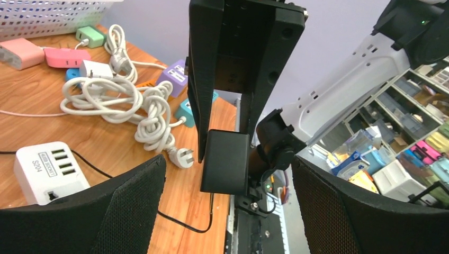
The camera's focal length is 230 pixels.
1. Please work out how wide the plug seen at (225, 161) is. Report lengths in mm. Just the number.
30
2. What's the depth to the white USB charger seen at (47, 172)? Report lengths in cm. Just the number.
25
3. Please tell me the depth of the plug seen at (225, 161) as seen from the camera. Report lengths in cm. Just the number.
16
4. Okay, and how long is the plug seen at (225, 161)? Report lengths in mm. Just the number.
42
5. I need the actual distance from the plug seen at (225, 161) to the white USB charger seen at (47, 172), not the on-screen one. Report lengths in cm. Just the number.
22
